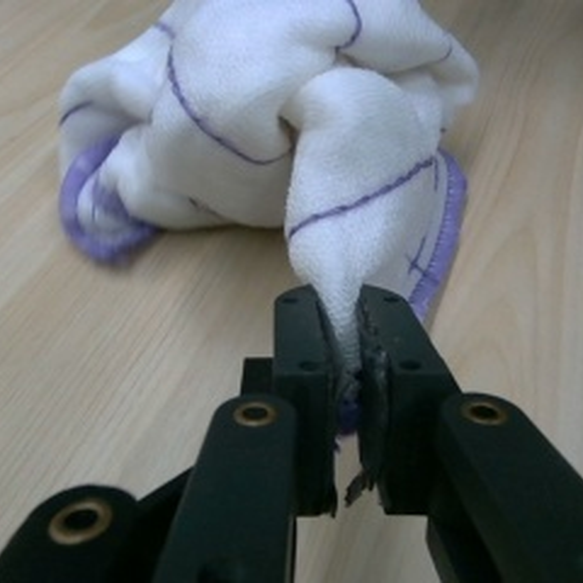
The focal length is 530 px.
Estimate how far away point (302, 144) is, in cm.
10.3
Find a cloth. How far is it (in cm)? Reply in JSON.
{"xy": [263, 115], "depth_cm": 10.3}
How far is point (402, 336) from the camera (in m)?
0.082
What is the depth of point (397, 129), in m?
0.106
